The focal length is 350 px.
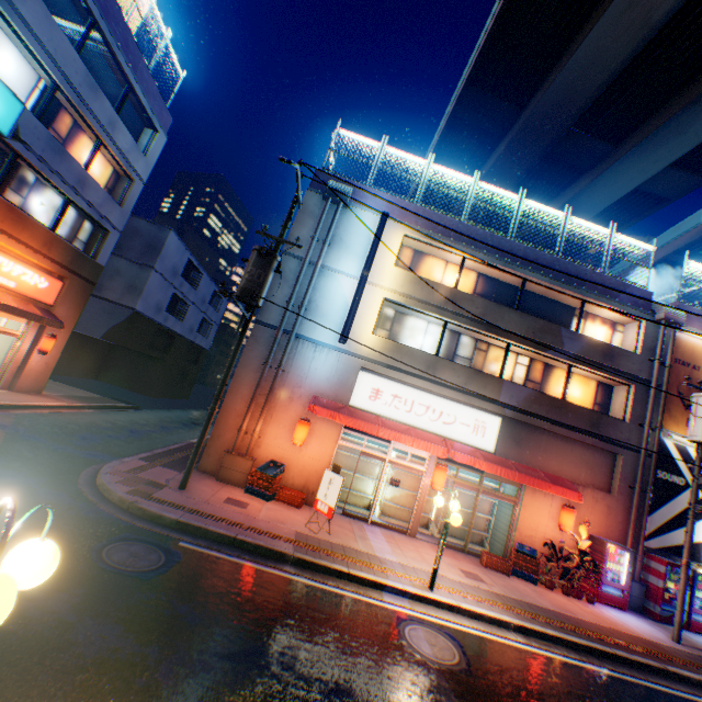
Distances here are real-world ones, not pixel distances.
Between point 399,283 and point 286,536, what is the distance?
9.92 m

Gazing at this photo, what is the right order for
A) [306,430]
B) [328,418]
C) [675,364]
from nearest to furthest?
[306,430]
[328,418]
[675,364]

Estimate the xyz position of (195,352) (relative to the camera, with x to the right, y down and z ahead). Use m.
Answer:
(-16.08, 0.17, 36.38)

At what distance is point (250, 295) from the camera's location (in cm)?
988

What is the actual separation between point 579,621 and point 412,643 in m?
6.65

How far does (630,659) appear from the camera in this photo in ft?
28.1

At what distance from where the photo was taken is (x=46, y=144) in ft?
42.1

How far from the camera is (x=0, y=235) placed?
40.4 feet

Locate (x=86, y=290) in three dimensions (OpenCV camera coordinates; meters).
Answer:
(-12.95, -2.98, 17.16)

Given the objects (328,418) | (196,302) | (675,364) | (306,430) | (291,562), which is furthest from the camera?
(196,302)

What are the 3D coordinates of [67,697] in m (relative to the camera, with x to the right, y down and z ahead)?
(-2.88, 3.51, 3.56)

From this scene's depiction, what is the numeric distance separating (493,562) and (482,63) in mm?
26731

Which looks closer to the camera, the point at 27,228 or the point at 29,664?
the point at 29,664

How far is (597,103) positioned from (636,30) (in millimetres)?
5202

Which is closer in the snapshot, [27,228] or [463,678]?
[463,678]

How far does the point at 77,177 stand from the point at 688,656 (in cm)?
2667

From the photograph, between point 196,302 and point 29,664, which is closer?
point 29,664

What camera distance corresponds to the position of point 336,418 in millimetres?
12281

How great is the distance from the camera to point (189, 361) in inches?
1395

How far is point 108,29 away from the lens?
13.7 m

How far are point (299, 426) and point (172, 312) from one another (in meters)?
22.6

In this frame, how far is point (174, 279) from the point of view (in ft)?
87.0

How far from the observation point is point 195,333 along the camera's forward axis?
34.0 meters
